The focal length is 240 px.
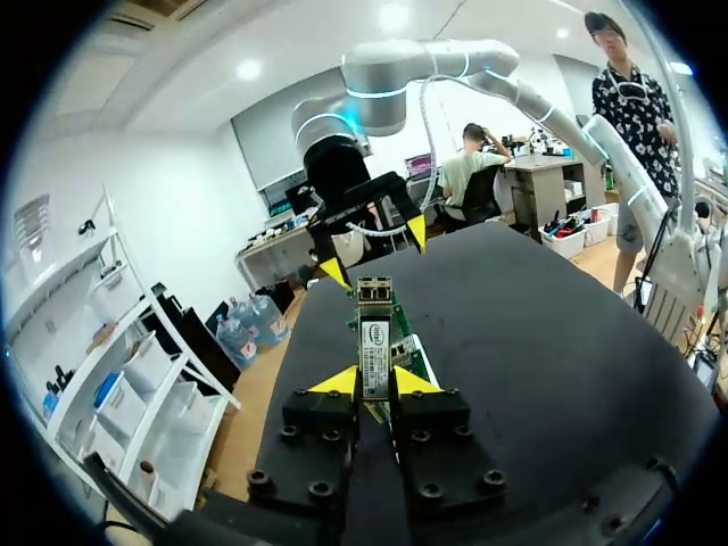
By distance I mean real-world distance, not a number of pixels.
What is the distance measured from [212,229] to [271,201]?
44.40 inches

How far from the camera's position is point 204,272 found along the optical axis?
200.6cm

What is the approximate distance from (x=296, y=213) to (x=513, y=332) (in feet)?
9.613

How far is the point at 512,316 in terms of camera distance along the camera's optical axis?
367 millimetres

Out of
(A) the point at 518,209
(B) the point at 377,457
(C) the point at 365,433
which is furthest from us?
(A) the point at 518,209

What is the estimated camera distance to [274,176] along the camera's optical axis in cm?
287.8

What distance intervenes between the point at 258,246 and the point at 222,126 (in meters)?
2.025

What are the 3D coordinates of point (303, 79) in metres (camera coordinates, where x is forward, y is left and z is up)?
(2.176, 0.925, 2.558)

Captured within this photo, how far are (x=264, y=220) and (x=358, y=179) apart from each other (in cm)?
342.4

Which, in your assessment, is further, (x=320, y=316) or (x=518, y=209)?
(x=518, y=209)

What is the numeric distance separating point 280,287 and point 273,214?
1.331 meters

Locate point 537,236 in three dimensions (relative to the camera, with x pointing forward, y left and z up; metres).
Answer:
(1.712, -1.409, 0.365)

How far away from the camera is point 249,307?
188.4 centimetres

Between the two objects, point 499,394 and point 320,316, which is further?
point 320,316

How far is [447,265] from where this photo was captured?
1.966ft

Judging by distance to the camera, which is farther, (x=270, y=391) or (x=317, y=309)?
(x=270, y=391)

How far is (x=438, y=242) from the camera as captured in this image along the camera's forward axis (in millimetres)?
742

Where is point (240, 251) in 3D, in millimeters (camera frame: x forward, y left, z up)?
(2629, 1671, 325)

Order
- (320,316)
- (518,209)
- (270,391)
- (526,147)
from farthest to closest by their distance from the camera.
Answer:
1. (526,147)
2. (518,209)
3. (270,391)
4. (320,316)

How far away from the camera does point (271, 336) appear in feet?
6.321

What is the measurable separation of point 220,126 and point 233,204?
4.234ft

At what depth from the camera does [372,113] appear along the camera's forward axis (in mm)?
321

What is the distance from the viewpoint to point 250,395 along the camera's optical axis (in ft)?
4.732
